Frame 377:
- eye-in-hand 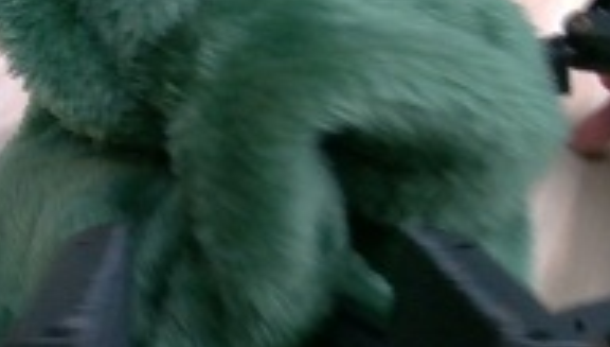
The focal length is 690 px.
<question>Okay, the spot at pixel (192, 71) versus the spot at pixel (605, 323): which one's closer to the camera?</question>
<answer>The spot at pixel (192, 71) is closer to the camera.</answer>
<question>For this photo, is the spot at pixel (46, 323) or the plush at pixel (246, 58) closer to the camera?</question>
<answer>That's the spot at pixel (46, 323).</answer>
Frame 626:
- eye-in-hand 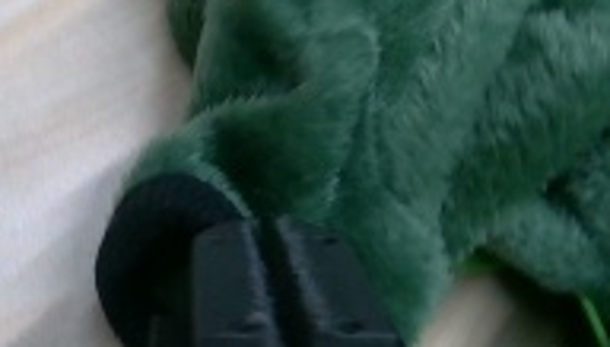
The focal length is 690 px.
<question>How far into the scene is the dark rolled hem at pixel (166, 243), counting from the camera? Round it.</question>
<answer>Depth: 10 centimeters.</answer>
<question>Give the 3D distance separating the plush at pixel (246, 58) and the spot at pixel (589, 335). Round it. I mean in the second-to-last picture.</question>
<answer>I'd say 14 centimeters.</answer>
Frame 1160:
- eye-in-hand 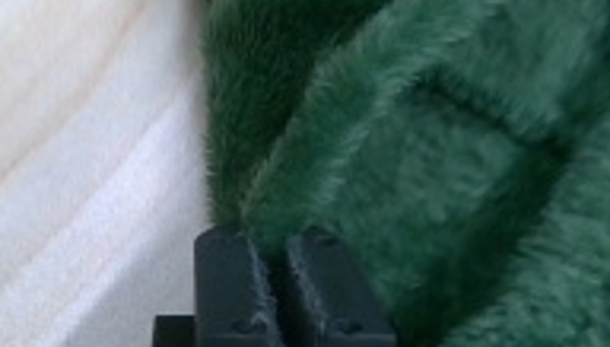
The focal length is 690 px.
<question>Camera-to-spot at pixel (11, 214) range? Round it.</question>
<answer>12 centimeters or so.</answer>
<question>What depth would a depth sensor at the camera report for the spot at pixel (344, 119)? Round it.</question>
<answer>Roughly 9 centimeters.</answer>
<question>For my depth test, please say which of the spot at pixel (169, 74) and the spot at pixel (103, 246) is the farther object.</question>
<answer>The spot at pixel (169, 74) sits farther back.</answer>
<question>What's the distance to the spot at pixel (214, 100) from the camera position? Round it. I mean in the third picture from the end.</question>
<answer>Maybe 10 centimeters.</answer>
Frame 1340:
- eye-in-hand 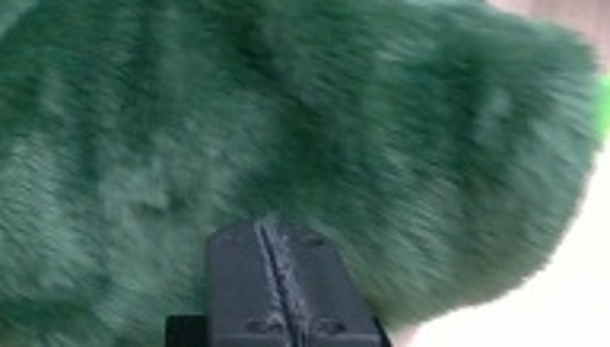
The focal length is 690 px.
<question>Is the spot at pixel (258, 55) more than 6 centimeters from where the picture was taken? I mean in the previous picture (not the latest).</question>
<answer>yes</answer>
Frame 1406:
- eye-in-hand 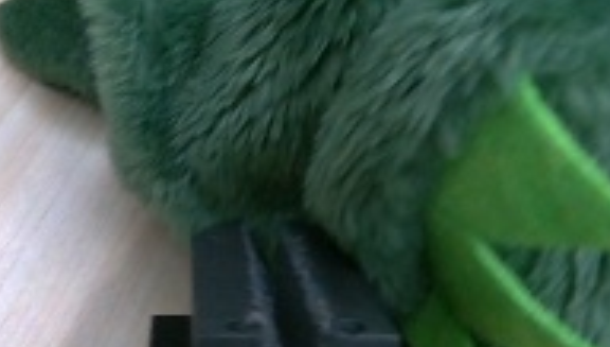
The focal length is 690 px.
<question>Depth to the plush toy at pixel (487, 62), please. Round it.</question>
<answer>Estimated at 8 centimeters.</answer>
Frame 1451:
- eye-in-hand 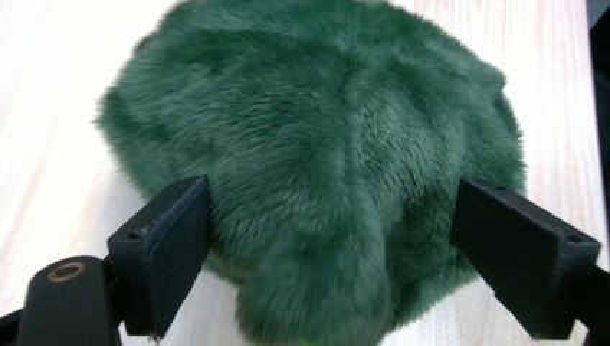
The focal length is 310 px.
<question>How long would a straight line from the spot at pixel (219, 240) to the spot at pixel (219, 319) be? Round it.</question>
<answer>Approximately 7 centimeters.</answer>
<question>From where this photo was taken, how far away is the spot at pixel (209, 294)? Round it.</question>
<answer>14 centimeters or so.</answer>
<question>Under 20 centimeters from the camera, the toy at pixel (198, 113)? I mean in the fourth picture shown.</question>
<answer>yes</answer>
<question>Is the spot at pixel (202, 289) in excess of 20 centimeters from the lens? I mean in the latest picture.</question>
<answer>no</answer>
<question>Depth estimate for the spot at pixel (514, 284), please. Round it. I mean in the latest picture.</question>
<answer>The spot at pixel (514, 284) sits about 8 centimeters away.</answer>
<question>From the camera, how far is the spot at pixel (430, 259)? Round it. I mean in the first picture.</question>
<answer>About 9 centimeters from the camera.</answer>
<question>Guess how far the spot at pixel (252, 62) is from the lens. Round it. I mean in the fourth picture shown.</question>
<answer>Roughly 12 centimeters.</answer>
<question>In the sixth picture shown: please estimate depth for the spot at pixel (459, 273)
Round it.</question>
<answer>Estimated at 10 centimeters.</answer>
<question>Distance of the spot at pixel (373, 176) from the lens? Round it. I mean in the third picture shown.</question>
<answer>11 centimeters, roughly.</answer>
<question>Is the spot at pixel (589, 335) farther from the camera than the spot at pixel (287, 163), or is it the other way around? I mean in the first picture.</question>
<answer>The spot at pixel (589, 335) is the more distant one.</answer>
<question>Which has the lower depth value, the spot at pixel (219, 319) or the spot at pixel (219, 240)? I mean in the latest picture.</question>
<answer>The spot at pixel (219, 240) is in front.</answer>
